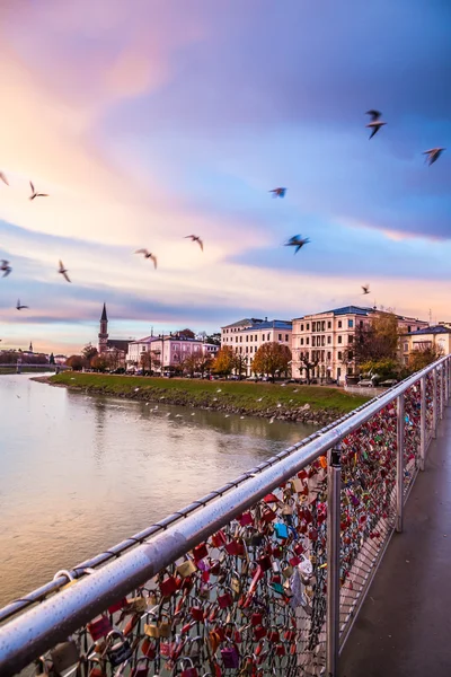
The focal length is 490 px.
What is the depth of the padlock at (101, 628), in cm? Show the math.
Opposite edges: (88, 633), (110, 622)
Actual size ~ 5.7 cm
Size in the image = sqrt((110 - 88)**2 + (633 - 622)**2) = 25 px
Distance from the camera = focal length * actual size / size in the image = 490 * 5.7 / 25 = 111.7 cm
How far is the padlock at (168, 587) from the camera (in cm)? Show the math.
Opposite edges: (160, 592), (176, 581)
Actual size ~ 5.4 cm
Size in the image = sqrt((176 - 160)**2 + (592 - 581)**2) = 19 px
Distance from the camera = focal length * actual size / size in the image = 490 * 5.4 / 19 = 139.3 cm
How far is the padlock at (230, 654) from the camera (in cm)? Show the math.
Opposite edges: (230, 643), (230, 669)
Actual size ~ 8.8 cm
Size in the image = 669 - 643 = 26 px
Distance from the camera = focal length * actual size / size in the image = 490 * 8.8 / 26 = 165.8 cm
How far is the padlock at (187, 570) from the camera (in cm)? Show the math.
Opposite edges: (178, 573), (195, 565)
Actual size ~ 5.6 cm
Size in the image = sqrt((195 - 178)**2 + (573 - 565)**2) = 19 px
Distance from the camera = focal length * actual size / size in the image = 490 * 5.6 / 19 = 144.4 cm
